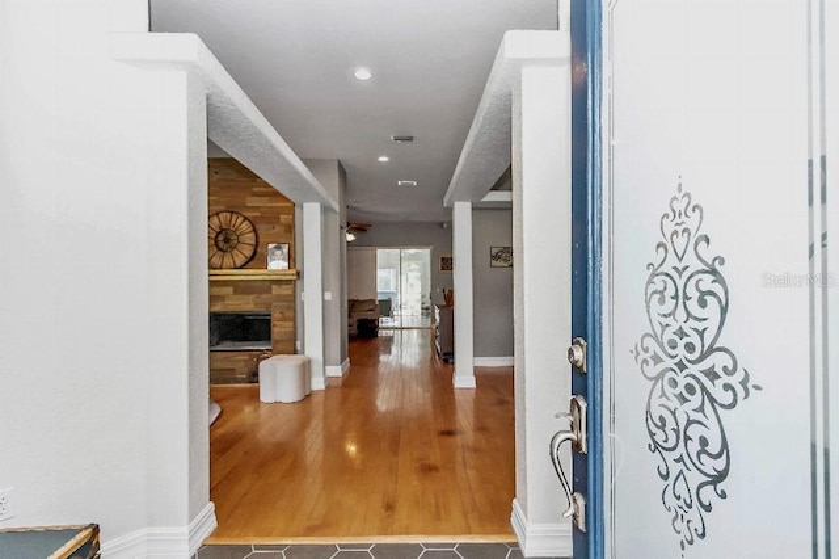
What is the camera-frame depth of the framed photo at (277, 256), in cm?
577.3
